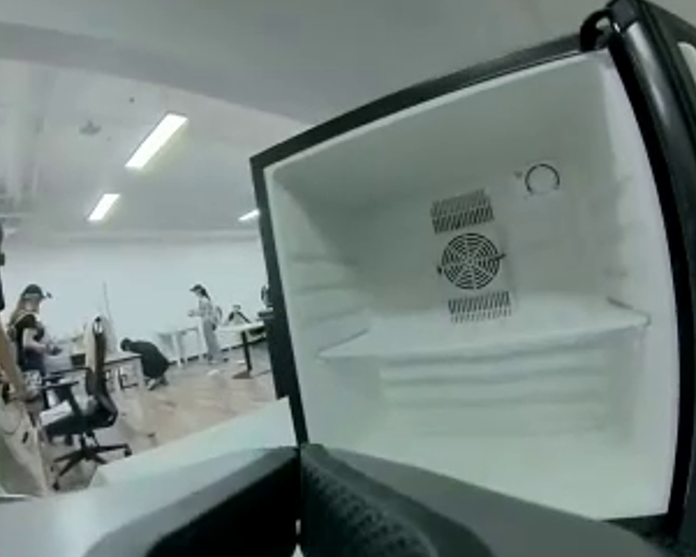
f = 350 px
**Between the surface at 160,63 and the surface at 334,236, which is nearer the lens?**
surface at 334,236

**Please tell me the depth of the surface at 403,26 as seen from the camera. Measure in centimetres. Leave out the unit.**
214

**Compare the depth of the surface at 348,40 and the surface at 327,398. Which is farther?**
surface at 348,40

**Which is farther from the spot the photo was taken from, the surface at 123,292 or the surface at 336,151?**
surface at 123,292

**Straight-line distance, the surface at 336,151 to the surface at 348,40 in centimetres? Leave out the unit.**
214

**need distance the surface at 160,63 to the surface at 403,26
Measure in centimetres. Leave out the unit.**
171

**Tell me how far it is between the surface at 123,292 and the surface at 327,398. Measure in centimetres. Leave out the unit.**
481

